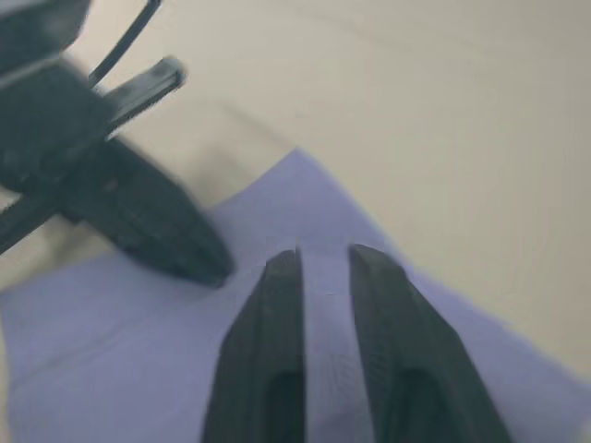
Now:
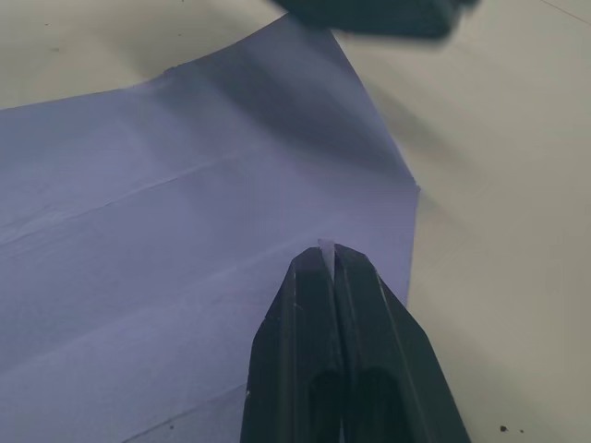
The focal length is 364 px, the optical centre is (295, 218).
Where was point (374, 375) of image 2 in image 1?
on the gripper
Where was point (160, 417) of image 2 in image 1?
out of view
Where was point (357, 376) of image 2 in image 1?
on the gripper
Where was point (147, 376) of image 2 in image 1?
out of view
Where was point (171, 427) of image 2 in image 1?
out of view
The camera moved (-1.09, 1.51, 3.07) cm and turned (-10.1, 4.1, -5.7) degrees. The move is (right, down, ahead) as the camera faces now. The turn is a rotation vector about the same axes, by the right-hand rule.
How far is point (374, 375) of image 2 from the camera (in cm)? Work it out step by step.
In image 1: it moves with the camera, so can't triangulate
Estimated depth ≈ 5.7 cm
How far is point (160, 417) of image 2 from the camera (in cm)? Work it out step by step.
In image 1: out of view, so can't triangulate
Estimated depth ≈ 8.1 cm
